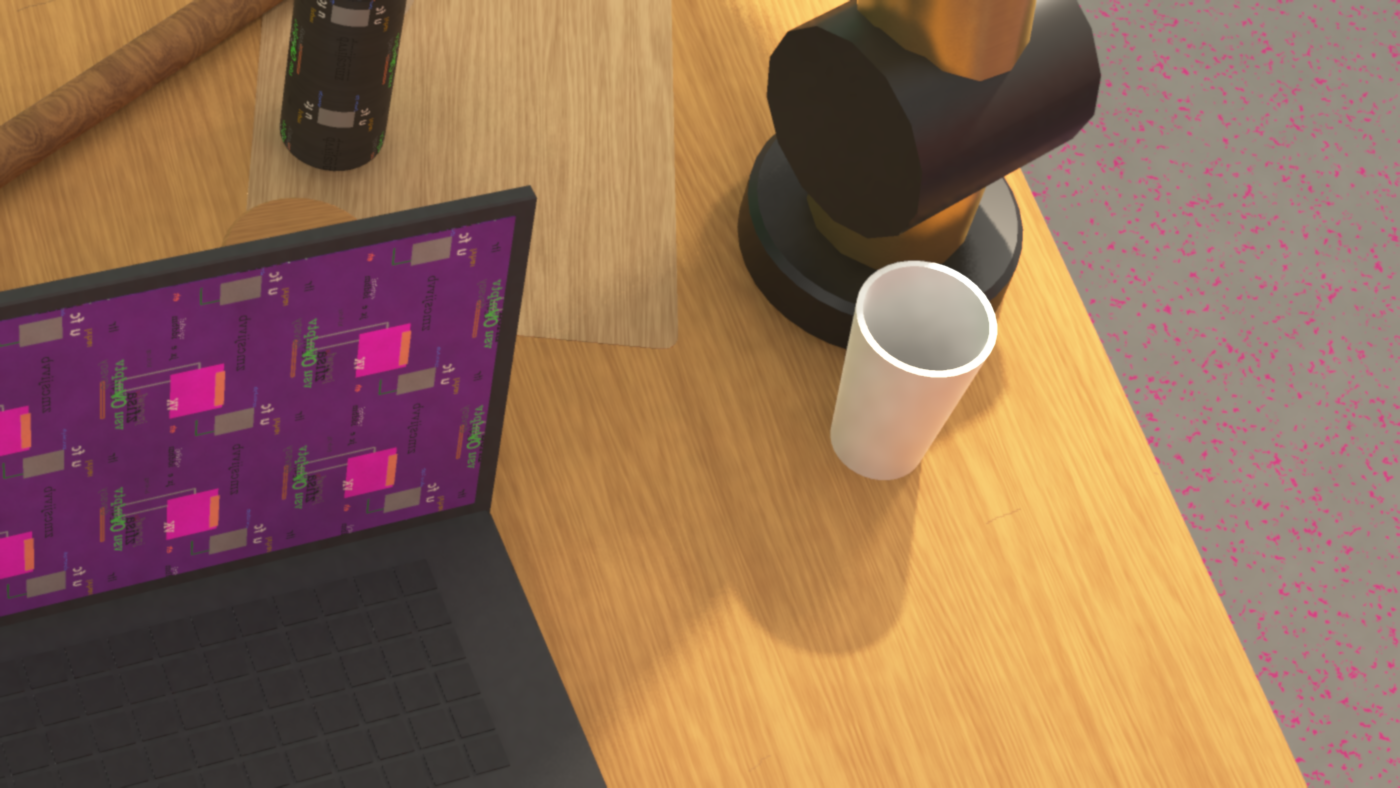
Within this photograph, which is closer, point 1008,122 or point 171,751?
point 171,751

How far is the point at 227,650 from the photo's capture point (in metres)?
1.37

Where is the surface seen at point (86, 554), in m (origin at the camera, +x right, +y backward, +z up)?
(-0.265, -1.339, -0.069)

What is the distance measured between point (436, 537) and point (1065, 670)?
0.30m

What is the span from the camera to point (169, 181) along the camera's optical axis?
1528 mm

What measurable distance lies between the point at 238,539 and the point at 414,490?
3.26 inches

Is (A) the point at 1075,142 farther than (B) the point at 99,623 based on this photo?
Yes

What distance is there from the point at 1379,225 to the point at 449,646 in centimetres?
147.4

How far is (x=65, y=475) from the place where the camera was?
1.29 meters

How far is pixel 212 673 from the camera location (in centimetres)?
135.8

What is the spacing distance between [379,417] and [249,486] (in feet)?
0.21

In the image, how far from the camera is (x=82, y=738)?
1.33m

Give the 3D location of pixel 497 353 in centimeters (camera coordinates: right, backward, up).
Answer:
(-8.8, -135.1, 1.8)

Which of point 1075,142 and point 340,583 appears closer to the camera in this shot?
point 340,583

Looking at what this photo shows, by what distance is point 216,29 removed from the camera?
61.61 inches

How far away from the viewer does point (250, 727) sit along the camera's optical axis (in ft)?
4.42

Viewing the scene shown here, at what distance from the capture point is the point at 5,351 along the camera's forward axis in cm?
122.1
